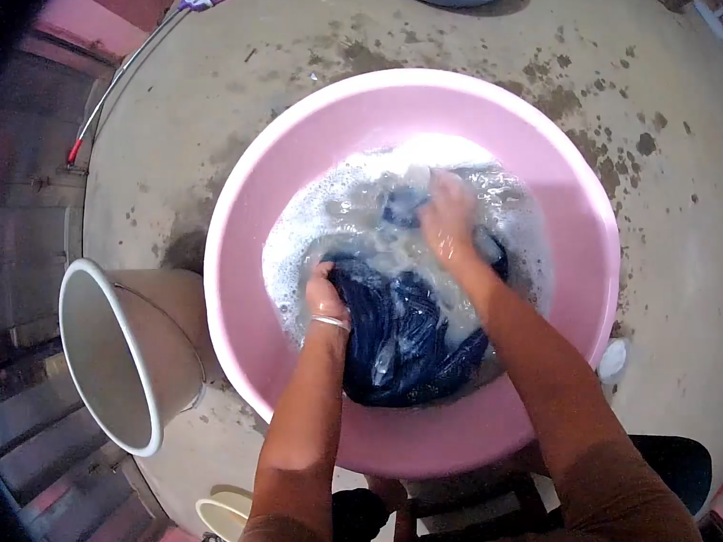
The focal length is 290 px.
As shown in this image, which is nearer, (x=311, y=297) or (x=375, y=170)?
(x=311, y=297)

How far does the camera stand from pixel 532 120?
0.940ft

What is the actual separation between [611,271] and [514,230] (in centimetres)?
17.6

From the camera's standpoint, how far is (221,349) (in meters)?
0.374

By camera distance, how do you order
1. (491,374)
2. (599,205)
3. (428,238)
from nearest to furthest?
(599,205), (428,238), (491,374)

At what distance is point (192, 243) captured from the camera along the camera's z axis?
0.607m

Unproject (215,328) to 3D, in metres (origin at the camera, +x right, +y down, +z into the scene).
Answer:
(-0.211, 0.078, 0.376)

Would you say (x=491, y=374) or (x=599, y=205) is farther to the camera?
(x=491, y=374)

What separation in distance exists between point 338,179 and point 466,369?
1.262 ft

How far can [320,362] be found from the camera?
0.353 meters

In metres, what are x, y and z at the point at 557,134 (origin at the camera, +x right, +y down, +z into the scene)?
(0.242, -0.180, 0.282)

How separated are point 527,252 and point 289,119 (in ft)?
1.344

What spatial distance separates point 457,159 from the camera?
0.430 metres

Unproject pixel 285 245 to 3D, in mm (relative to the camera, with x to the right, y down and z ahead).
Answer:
(-126, -42, 474)

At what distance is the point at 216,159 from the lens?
0.597 m

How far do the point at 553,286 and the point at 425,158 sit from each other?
0.981 ft

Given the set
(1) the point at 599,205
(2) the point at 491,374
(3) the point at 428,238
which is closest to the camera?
(1) the point at 599,205

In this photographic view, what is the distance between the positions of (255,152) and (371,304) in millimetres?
283

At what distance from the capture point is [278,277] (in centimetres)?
48.0

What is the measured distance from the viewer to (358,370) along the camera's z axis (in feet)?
1.376

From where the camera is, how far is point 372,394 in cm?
42.2

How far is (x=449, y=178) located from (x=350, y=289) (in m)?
0.230

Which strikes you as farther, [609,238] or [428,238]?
[428,238]
